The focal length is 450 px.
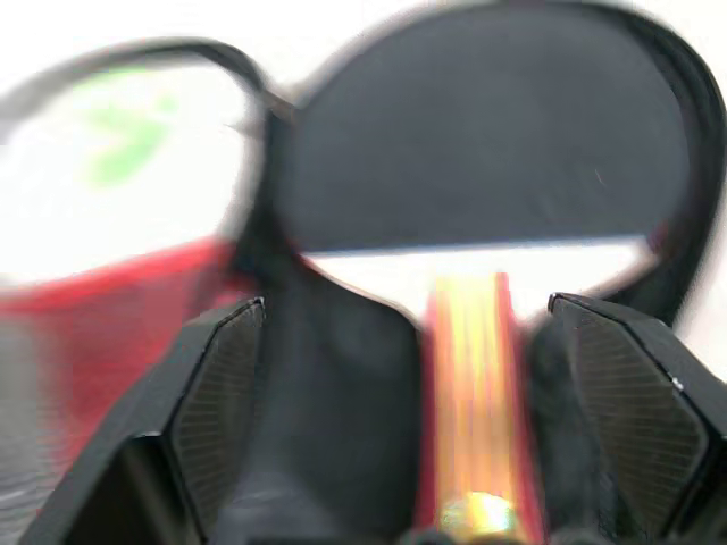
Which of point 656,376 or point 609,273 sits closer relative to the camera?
point 656,376

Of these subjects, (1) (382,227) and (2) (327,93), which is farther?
(2) (327,93)

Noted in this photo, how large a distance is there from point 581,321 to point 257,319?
0.069 metres

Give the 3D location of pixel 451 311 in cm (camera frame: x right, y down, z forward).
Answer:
(3.1, 1.3, 14.7)

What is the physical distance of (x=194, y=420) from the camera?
0.066 meters

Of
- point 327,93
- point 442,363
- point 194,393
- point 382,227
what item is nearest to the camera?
point 194,393

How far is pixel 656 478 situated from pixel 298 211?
0.162 m

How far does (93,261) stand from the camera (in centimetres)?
21.1

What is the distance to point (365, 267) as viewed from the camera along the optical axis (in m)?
0.179

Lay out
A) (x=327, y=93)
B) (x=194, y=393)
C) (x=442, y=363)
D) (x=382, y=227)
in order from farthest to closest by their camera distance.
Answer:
1. (x=327, y=93)
2. (x=382, y=227)
3. (x=442, y=363)
4. (x=194, y=393)

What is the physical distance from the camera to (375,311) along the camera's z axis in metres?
0.168

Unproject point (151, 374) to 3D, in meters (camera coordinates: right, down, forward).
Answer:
(-0.031, 0.015, 0.068)

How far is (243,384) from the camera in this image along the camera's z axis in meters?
0.087

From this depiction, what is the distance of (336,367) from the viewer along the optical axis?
0.522 ft

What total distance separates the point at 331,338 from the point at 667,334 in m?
0.111

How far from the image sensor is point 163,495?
0.200ft

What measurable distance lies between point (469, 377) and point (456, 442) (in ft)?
0.063

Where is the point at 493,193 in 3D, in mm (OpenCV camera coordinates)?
(58, -34, 190)

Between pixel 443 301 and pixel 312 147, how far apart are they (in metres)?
0.114

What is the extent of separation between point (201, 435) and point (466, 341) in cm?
9.2

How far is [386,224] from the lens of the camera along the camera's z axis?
0.621 ft

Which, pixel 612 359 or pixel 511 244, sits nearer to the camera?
pixel 612 359

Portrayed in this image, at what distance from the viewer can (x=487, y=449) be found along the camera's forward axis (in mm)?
118
